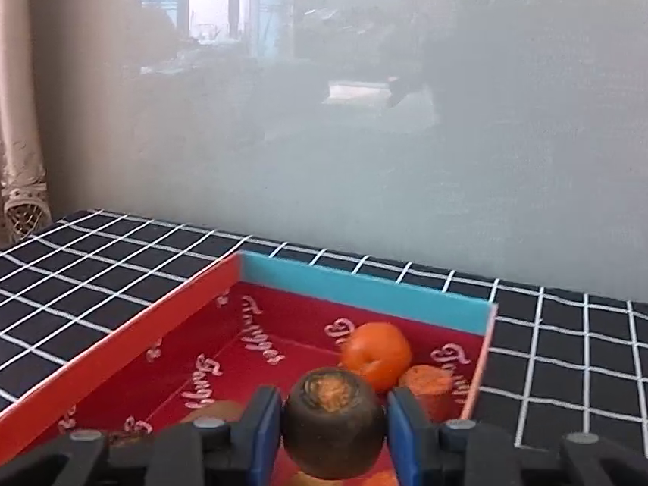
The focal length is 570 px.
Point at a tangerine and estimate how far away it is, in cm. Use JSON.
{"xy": [377, 355], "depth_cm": 30.9}
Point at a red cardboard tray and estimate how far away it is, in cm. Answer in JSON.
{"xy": [106, 359], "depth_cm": 25.7}
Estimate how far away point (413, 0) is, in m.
0.456
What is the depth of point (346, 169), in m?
0.537
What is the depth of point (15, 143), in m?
0.591
